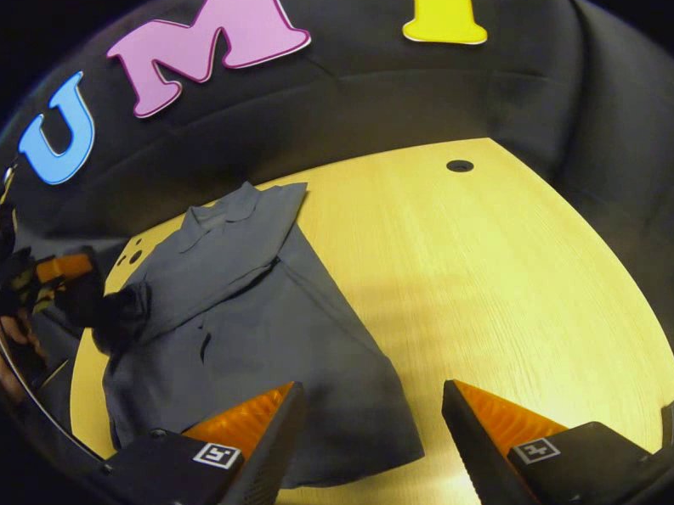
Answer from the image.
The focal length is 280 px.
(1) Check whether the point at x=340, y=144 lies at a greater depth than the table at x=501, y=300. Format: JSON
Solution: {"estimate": true}
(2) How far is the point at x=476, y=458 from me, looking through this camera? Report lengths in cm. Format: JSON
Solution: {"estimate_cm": 6.7}
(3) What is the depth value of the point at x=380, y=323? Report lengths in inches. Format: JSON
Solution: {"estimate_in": 11.4}
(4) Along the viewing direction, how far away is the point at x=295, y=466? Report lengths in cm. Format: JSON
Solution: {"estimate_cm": 18.5}
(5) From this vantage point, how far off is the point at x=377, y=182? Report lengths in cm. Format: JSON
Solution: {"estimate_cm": 50.5}
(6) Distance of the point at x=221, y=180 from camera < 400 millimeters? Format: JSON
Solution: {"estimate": false}
